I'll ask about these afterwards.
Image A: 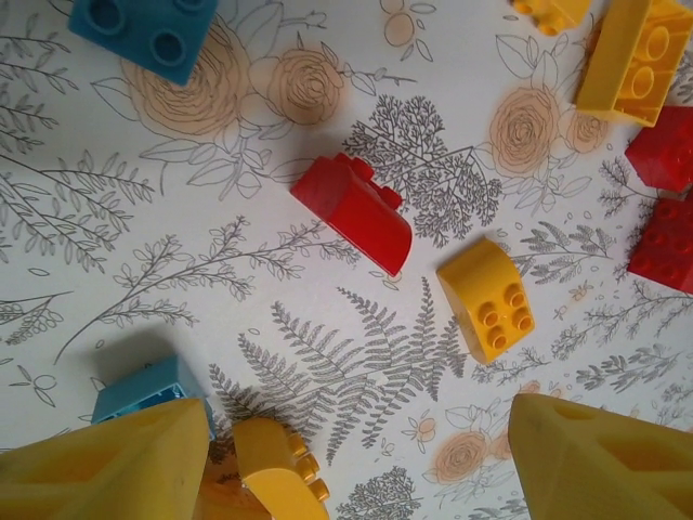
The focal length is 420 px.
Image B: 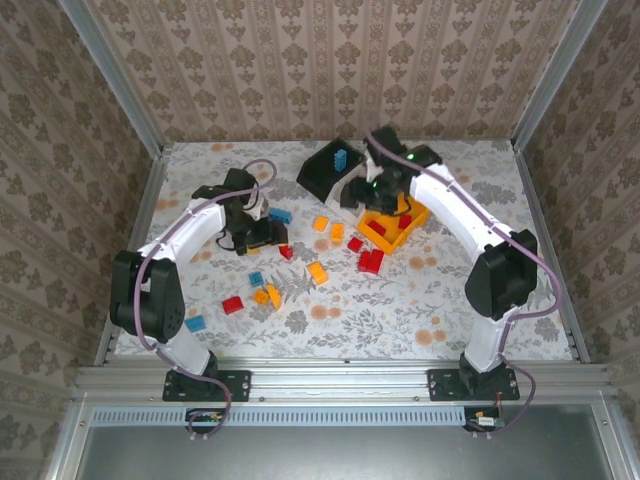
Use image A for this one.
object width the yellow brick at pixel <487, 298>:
1.4 in
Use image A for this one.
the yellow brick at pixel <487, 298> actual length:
2.2 in
